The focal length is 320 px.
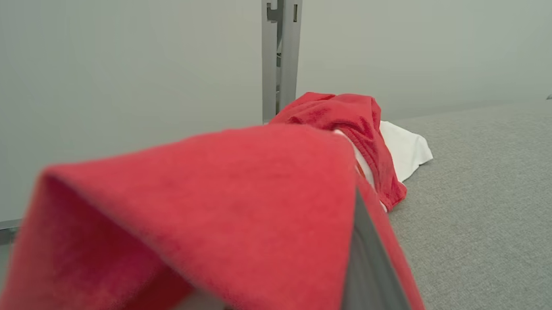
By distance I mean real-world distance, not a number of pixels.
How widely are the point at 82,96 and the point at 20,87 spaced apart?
0.314ft

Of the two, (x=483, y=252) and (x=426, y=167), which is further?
(x=426, y=167)

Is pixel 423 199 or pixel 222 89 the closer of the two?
pixel 423 199

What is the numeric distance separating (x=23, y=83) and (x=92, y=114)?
0.119 m

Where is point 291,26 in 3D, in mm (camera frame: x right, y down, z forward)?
(33, -270, 654)

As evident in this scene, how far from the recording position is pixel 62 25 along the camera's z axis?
54.6 centimetres

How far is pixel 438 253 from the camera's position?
0.295 metres

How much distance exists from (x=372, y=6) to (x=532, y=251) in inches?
22.40

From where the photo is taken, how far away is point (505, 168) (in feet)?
1.309

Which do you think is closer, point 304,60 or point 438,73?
point 304,60

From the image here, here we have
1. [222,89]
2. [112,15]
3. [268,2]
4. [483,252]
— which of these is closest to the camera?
[483,252]

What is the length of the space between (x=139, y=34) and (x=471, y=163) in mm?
586

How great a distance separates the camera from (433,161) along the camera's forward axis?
415 mm

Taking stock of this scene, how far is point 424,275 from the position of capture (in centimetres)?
27.8

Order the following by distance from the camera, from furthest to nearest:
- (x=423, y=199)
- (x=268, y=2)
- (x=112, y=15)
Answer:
(x=268, y=2) > (x=112, y=15) > (x=423, y=199)

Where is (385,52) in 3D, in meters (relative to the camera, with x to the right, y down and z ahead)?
(0.267, -0.249, 0.746)

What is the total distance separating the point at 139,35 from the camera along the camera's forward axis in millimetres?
588

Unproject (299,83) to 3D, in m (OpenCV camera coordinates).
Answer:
(0.055, -0.165, 0.731)

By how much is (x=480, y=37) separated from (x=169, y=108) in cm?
81.1

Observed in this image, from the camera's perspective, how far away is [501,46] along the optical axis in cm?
82.7

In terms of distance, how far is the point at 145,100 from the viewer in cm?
65.9

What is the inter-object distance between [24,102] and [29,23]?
5.74 inches

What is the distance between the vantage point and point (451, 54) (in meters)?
0.799
